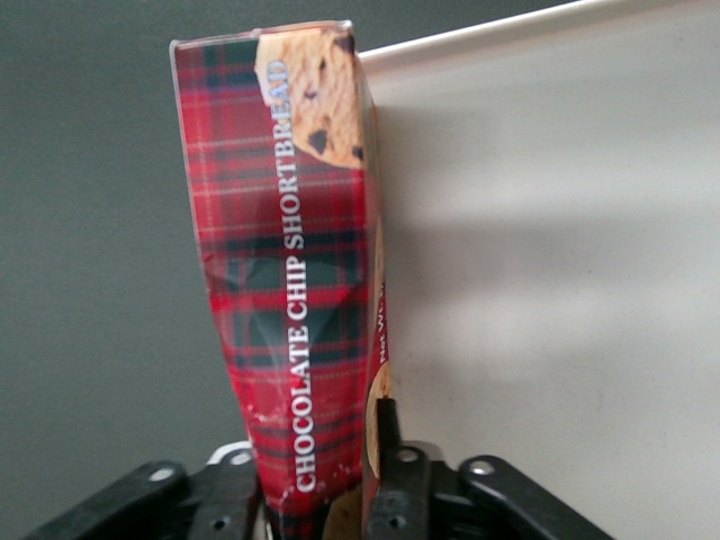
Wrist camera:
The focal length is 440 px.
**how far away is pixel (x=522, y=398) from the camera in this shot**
Relative to the camera, pixel (x=522, y=398) sits at a depth of 185 mm.

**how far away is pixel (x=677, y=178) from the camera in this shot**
Relative to the camera, pixel (x=677, y=178) sits at a depth of 162 mm.

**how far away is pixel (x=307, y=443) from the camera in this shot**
Relative to the camera, pixel (x=307, y=443) sits at a depth of 99 mm.

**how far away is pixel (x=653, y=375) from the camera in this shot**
Relative to the camera, pixel (x=653, y=375) sits at a depth of 173 mm.

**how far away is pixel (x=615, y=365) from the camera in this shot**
Relative to the camera, pixel (x=615, y=365) sits at a depth of 176 mm.

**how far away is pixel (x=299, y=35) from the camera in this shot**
Relative to the camera, pixel (x=299, y=35) sits at a depth of 89 mm.

